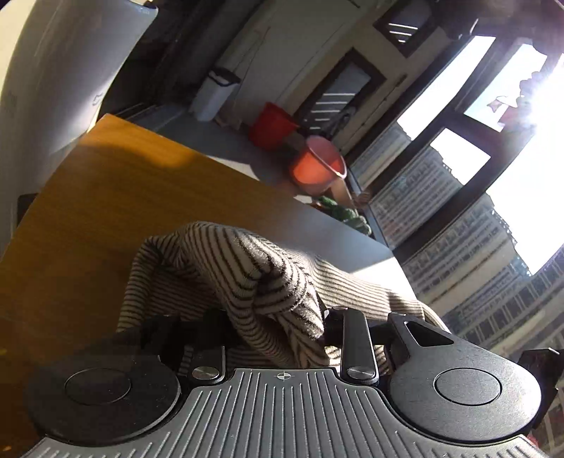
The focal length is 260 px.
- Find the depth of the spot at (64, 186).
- It's 14.8 centimeters away.
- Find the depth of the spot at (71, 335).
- It's 9.8 centimeters away.
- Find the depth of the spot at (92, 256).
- It's 13.7 centimeters away.
